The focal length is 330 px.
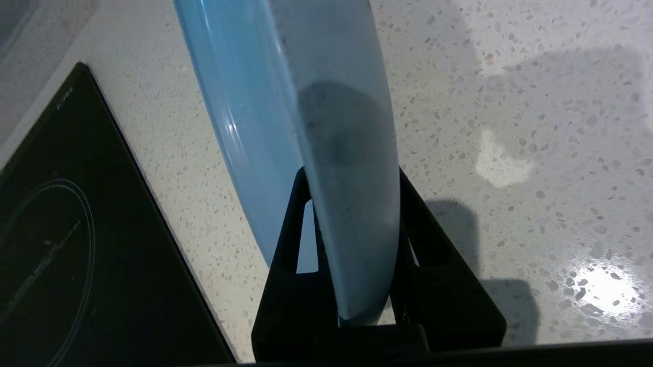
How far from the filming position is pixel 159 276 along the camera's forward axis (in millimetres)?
264

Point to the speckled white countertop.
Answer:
(510, 128)

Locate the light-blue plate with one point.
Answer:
(286, 101)

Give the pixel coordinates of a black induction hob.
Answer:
(61, 255)
